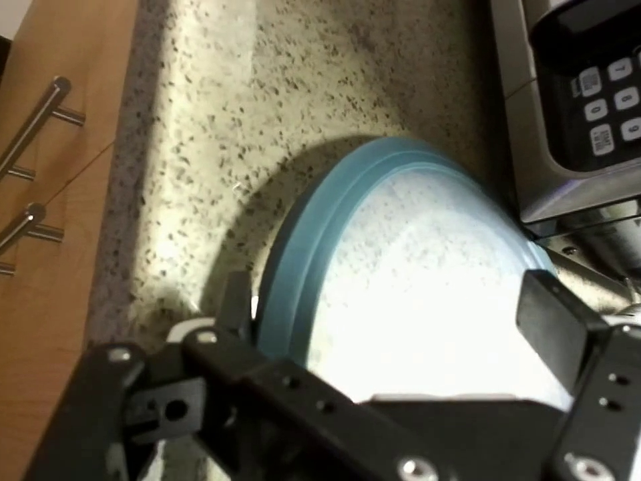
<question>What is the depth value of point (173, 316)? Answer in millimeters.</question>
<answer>150</answer>
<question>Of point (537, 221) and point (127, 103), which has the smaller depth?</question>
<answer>point (127, 103)</answer>
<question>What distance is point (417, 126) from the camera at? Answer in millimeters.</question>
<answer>266</answer>
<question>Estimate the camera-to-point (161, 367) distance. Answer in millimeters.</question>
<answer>110</answer>
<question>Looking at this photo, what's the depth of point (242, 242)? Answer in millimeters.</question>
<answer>171</answer>
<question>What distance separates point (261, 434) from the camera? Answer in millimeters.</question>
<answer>96</answer>
